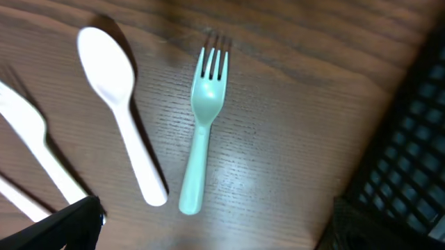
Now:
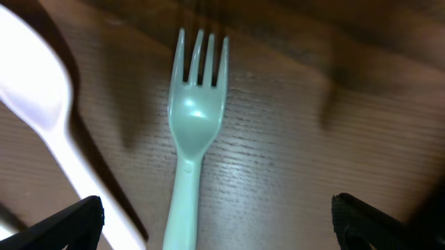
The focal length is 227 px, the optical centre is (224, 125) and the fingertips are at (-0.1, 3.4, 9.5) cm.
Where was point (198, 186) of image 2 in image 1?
[207, 146]
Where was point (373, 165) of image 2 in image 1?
[321, 134]
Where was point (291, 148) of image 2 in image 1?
[267, 122]
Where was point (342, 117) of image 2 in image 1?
[298, 100]
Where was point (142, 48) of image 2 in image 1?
[177, 56]
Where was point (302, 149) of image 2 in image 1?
[274, 122]
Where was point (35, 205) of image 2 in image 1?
[92, 164]
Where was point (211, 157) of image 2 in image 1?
[215, 128]
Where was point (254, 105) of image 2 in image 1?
[243, 92]
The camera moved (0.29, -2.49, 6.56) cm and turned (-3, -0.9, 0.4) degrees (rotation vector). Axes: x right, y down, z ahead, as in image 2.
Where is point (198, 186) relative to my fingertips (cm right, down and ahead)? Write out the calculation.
Match in image 1: (207, 146)
Lens distortion: small
With the camera's turn undone = (207, 146) rotated by (3, 0.9, -0.4) degrees = (211, 134)
Shift in y = 134 - 186 = -52 px
Pixels from centre = 134 - 125 = 9 px
Depth = (focal length * move down - pixels from centre * move ahead) / shift = (227 * (-2.49) - 9 * 6.56) / (-52) = (-565.23 - 59.04) / (-52) = -624.27 / (-52) = 12.0 cm
Right of the camera = (x - centre x) * depth / focal length = (198 - 224) * 12.0 / 227 = -1.4 cm
Down from the camera = (y - centre y) * depth / focal length = (186 - 125) * 12.0 / 227 = 3.2 cm
Offset = (right, down, depth) - fingertips = (-1.4, 3.2, 12.0) - (-0.1, 3.4, 9.5) = (-1.3, -0.2, 2.5) cm
Between the fingers? no
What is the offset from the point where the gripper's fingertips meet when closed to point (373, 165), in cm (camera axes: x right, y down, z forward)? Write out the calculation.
Match in image 1: (321, 134)
Lens distortion: small
With the camera's turn undone = (321, 134) rotated by (3, 0.9, -0.4) degrees = (325, 121)
Shift in x = 325 - 373 = -48 px
Pixels from centre = 325 - 224 = 101 px
Depth = (focal length * move right - pixels from centre * move ahead) / shift = (227 * 0.29 - 101 * 6.56) / (-48) = (65.83 - 662.56) / (-48) = -596.73 / (-48) = 12.4 cm
Right of the camera = (x - centre x) * depth / focal length = (373 - 224) * 12.4 / 227 = 8.1 cm
Down from the camera = (y - centre y) * depth / focal length = (165 - 125) * 12.4 / 227 = 2.2 cm
Offset = (right, down, depth) - fingertips = (8.1, 2.2, 12.4) - (-0.1, 3.4, 9.5) = (8.2, -1.2, 2.9) cm
Between the fingers? no
